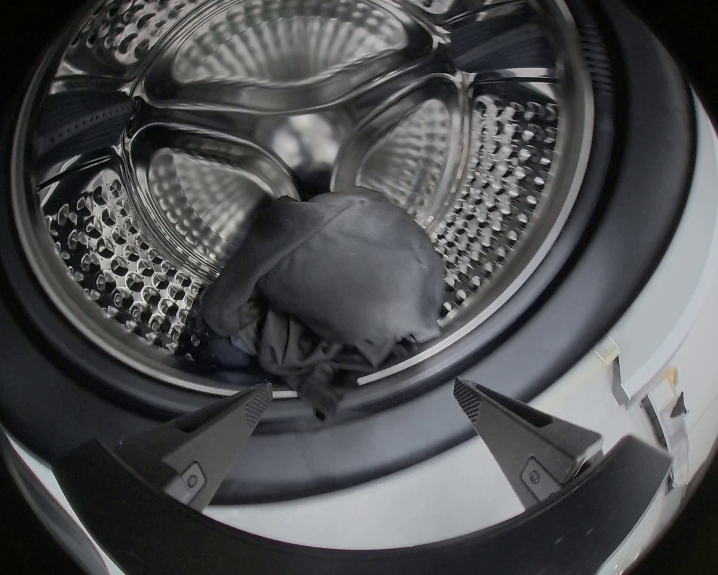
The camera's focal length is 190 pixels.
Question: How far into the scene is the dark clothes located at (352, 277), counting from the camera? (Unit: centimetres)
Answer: 12.5 centimetres from the camera.

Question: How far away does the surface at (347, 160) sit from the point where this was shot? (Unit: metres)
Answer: Looks like 0.211 metres.

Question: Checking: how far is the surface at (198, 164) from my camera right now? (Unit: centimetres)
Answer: Looks like 17.3 centimetres.

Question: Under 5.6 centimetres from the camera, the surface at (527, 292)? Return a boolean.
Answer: false

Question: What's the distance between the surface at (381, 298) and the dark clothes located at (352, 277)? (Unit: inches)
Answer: The distance is about 0.9 inches.

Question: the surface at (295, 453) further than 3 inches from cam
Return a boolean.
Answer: true

